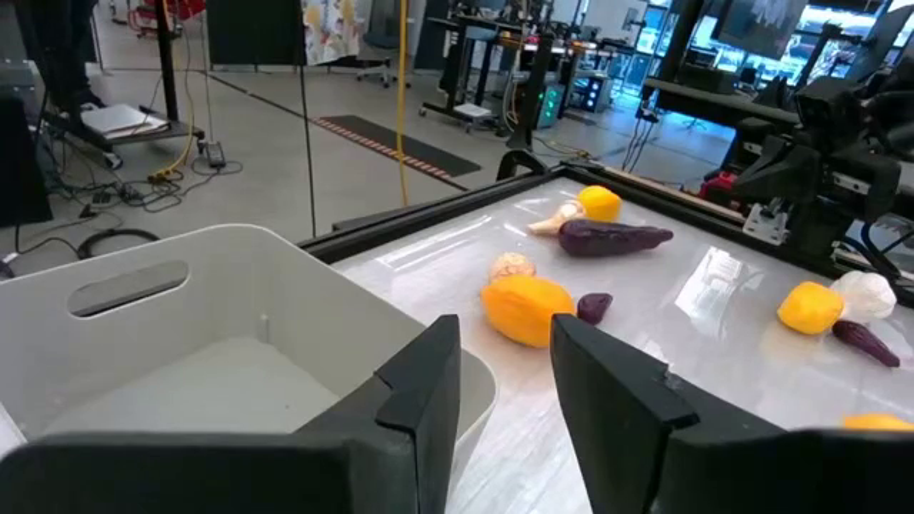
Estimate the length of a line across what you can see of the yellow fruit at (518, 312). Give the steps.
Real size ~ 5.2 cm
Endpoints: (503, 333), (544, 280)
Apparent size = sqrt((544 - 503)**2 + (333 - 280)**2) = 67 px
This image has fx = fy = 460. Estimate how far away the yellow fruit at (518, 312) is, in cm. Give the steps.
Depth = focal length * real size / apparent size = 460 * 5.2 / 67 = 35.7 cm
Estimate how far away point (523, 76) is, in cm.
473.5
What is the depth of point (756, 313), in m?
0.481
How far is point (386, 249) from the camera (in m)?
0.459
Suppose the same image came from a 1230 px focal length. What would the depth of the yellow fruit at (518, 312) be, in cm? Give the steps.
Depth = focal length * real size / apparent size = 1230 * 5.2 / 67 = 95.5 cm
